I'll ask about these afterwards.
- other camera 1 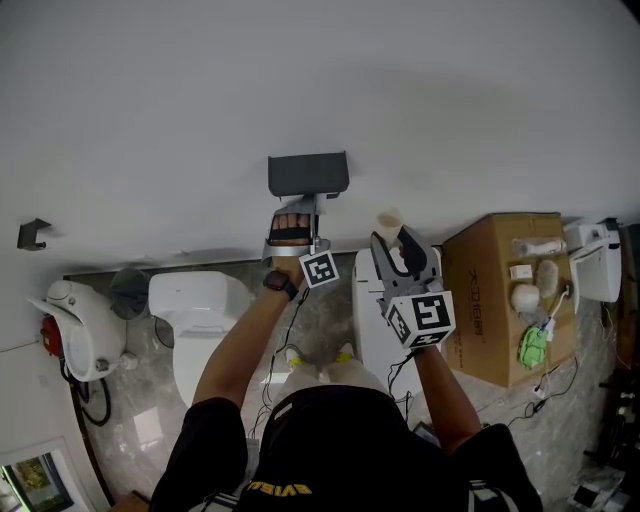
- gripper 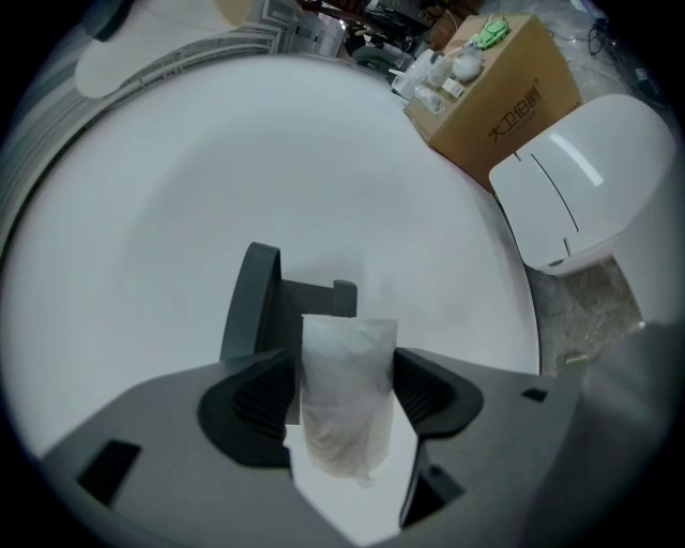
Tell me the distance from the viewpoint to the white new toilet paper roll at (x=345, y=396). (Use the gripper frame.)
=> roughly 0.077 metres
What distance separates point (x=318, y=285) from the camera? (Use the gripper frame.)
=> roughly 0.200 metres
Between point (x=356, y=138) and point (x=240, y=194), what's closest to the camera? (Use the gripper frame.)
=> point (x=240, y=194)
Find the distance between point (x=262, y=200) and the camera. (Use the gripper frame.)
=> roughly 0.210 metres
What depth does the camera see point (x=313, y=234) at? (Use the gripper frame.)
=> roughly 0.219 metres
